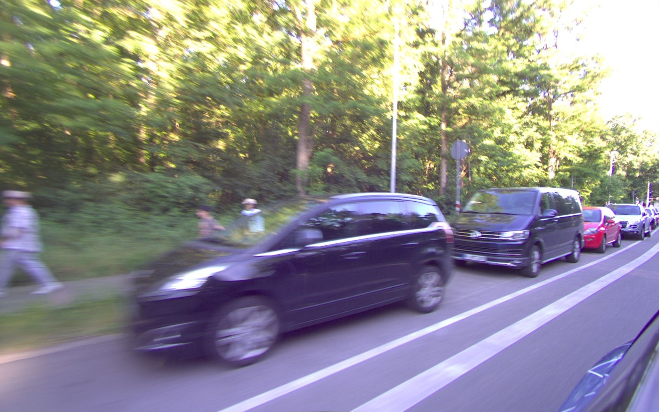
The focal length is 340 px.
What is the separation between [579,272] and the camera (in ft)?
24.7

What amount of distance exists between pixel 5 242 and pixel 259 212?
13.7ft

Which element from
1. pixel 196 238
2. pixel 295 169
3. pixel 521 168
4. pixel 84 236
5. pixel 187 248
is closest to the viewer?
pixel 187 248

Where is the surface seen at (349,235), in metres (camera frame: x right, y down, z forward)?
(0.30, 0.40, 4.17)

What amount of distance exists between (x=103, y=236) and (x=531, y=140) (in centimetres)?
3490

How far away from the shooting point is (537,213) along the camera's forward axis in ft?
24.0

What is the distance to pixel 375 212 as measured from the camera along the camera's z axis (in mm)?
4345

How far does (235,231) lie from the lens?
185 inches

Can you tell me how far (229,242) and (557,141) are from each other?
113 feet

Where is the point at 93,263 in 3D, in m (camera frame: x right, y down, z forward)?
(-4.81, 1.23, 7.09)

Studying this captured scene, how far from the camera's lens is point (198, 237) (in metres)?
4.43

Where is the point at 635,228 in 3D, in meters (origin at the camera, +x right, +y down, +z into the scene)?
(13.73, 1.14, 15.06)

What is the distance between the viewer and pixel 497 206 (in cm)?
798

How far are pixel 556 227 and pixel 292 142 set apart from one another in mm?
9828

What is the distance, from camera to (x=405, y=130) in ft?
49.2

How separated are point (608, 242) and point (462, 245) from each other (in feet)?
22.5

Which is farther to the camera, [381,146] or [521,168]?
[521,168]

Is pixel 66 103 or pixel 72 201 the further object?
pixel 72 201

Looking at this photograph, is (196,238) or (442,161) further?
(442,161)

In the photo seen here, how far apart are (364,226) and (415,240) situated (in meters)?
0.85

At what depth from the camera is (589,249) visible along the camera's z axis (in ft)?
36.9

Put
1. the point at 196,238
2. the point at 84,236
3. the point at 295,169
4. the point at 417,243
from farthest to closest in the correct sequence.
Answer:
the point at 295,169
the point at 84,236
the point at 417,243
the point at 196,238

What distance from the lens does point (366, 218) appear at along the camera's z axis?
4.21m
